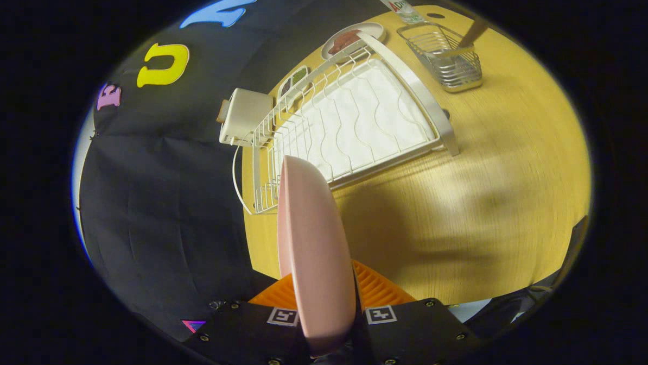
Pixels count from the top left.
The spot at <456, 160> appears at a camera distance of 6.6 inches.
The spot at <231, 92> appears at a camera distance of 24.1 inches.
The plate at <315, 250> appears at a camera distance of 2.9 inches.
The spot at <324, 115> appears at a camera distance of 14.0 inches.
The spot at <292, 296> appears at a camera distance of 3.3 inches.
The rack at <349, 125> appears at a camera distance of 11.9 inches.
